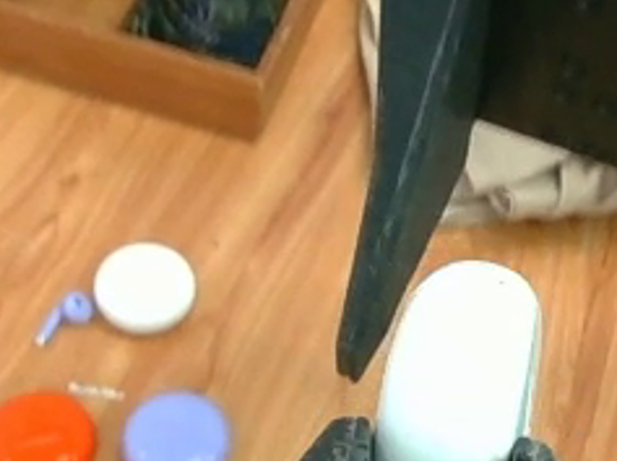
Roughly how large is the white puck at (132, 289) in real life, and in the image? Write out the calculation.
Physical size ~ 4.8 cm
Endpoints: (95, 289), (193, 289)
Apparent size = 193 - 95 = 98 px
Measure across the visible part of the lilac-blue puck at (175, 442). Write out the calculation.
Physical size ~ 4.7 cm
Endpoints: (123, 442), (230, 442)
Apparent size = 230 - 123 = 107 px
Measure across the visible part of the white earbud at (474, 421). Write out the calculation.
Physical size ~ 2.1 cm
Endpoints: (381, 405), (527, 431)
Apparent size = sqrt((527 - 381)**2 + (431 - 405)**2) = 148 px
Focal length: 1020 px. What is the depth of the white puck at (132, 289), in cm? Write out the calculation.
Depth = focal length * physical size / apparent size = 1020 * 4.8 / 98 = 50.0 cm
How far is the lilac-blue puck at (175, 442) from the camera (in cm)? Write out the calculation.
Depth = focal length * physical size / apparent size = 1020 * 4.7 / 107 = 44.8 cm
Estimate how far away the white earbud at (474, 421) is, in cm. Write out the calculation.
Depth = focal length * physical size / apparent size = 1020 * 2.1 / 148 = 14.5 cm
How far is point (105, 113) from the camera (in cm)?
59.1
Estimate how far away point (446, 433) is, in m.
0.136
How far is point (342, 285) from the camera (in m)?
0.555
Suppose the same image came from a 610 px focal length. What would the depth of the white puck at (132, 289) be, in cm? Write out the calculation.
Depth = focal length * physical size / apparent size = 610 * 4.8 / 98 = 29.9 cm
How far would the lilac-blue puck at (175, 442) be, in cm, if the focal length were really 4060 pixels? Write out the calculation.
Depth = focal length * physical size / apparent size = 4060 * 4.7 / 107 = 178.3 cm
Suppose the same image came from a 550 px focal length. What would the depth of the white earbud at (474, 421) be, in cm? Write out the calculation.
Depth = focal length * physical size / apparent size = 550 * 2.1 / 148 = 7.8 cm
